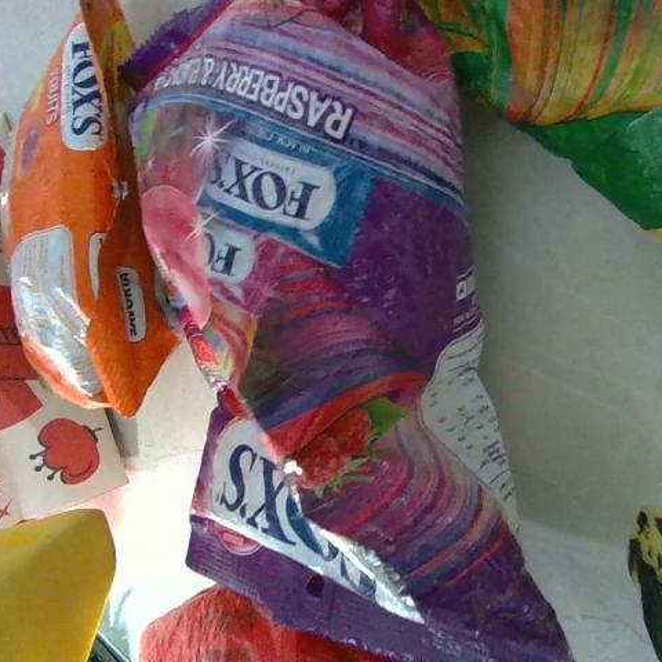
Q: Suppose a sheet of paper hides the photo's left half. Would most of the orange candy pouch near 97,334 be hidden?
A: yes
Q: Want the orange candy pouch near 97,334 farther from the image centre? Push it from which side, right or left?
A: right
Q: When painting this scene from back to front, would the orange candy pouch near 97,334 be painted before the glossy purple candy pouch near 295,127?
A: yes
